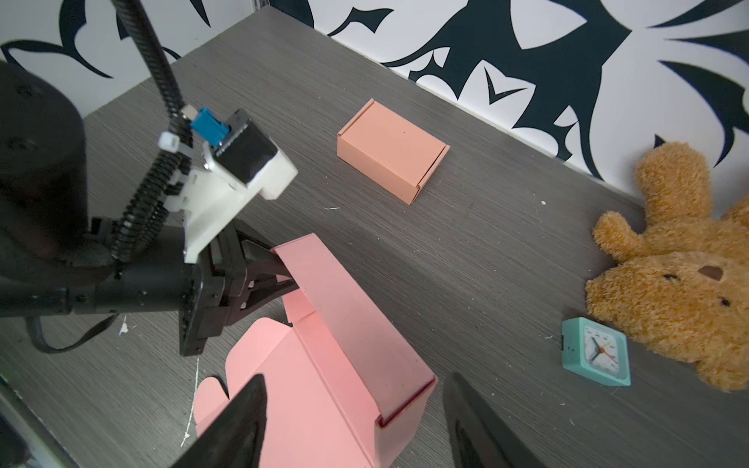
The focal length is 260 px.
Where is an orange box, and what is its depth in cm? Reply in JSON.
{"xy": [386, 147], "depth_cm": 40.8}
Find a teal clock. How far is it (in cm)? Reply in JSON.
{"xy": [594, 346], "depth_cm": 32.1}
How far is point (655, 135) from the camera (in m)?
0.42
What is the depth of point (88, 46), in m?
0.45
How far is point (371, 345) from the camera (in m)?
0.17
